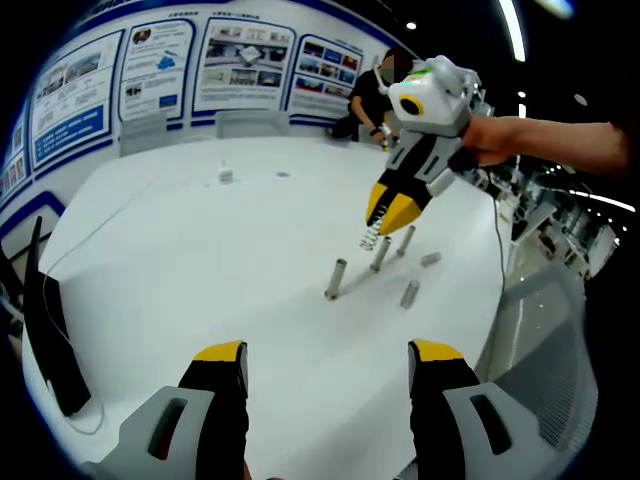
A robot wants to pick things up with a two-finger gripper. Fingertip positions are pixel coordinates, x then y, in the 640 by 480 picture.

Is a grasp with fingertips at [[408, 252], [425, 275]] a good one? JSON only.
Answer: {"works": false, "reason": "misses"}

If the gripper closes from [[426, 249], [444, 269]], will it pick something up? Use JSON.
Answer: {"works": true}

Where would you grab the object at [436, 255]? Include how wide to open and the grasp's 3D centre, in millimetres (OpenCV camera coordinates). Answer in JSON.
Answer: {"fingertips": [[422, 251], [438, 269]], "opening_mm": 50, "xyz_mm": [201, 29, 364]}

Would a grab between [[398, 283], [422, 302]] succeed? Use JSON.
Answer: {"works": true}

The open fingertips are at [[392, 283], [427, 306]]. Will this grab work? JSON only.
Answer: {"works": true}

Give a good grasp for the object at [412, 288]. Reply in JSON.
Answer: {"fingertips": [[398, 288], [420, 301]]}

